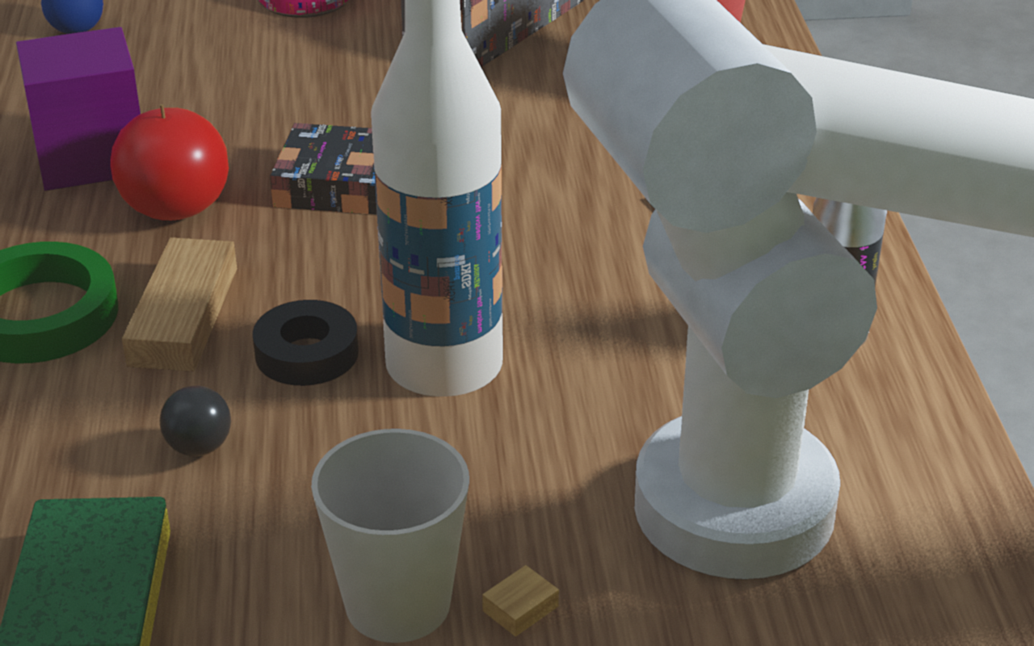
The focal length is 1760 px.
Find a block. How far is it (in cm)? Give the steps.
Pixel: (520, 600)
Opposite edges: (494, 619), (547, 581)
Size in pixels = sqrt((547 - 494)^2 + (619 - 581)^2) = 65 px
Real size: about 3.6 cm
Depth = focal length * real size / size in pixels = 1760 * 3.6 / 65 = 97.5 cm
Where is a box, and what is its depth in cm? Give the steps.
Pixel: (77, 102)
Opposite edges: (71, 34), (96, 182)
Size in pixels = sqrt((96 - 71)^2 + (182 - 34)^2) = 150 px
Real size: about 11.1 cm
Depth = focal length * real size / size in pixels = 1760 * 11.1 / 150 = 130.2 cm
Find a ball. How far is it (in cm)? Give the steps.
Pixel: (195, 421)
Opposite edges: (170, 445), (220, 395)
Size in pixels = sqrt((220 - 170)^2 + (445 - 395)^2) = 71 px
Real size: about 4.2 cm
Depth = focal length * real size / size in pixels = 1760 * 4.2 / 71 = 104.1 cm
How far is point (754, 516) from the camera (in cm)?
97.6
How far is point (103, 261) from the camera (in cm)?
119.3
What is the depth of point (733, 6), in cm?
133.2
